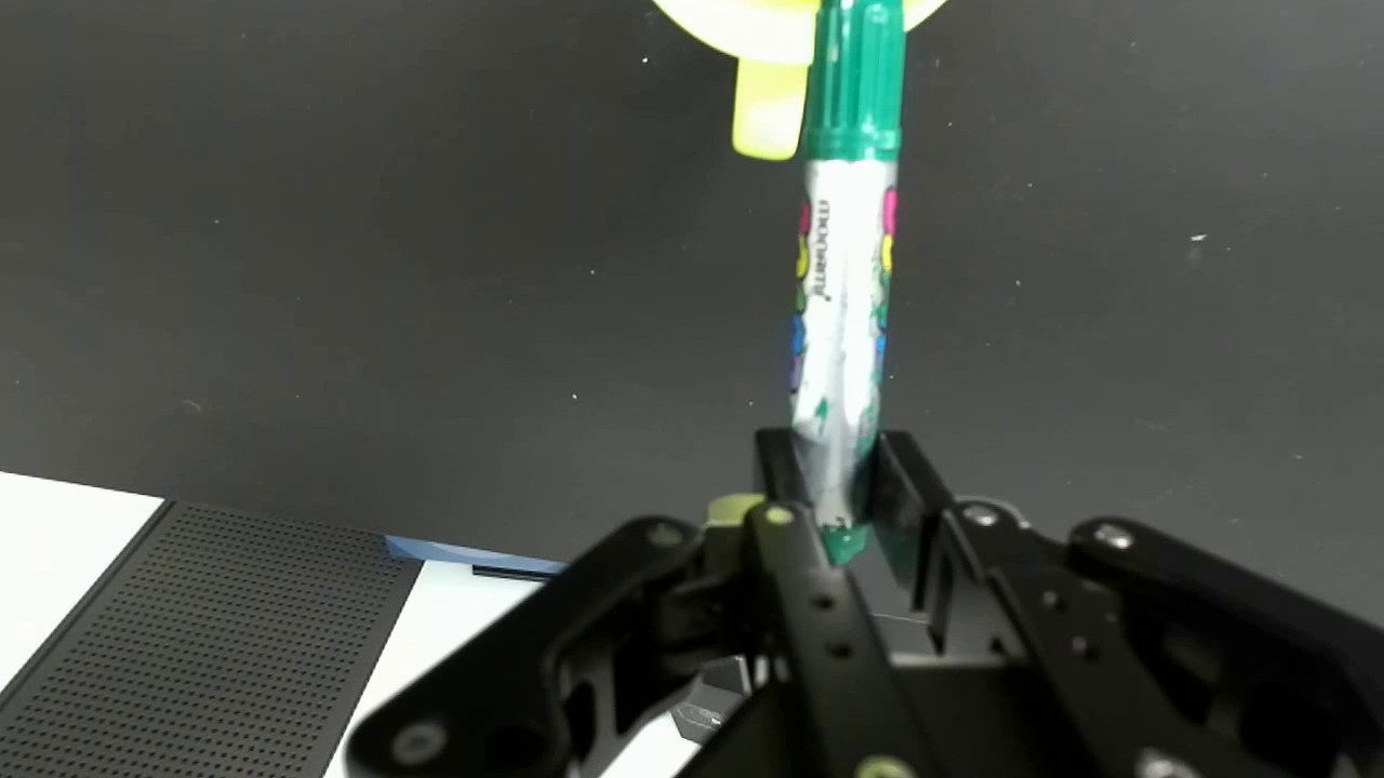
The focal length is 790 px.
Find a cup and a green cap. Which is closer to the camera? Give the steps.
Cup: at (771, 104), depth: about 20.5 cm
Green cap: at (852, 131), depth: about 14.7 cm
Comparison: 14.7 < 20.5
Closer to the camera: green cap
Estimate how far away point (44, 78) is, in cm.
30.5
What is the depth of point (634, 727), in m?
0.114
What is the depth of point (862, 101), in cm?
14.6
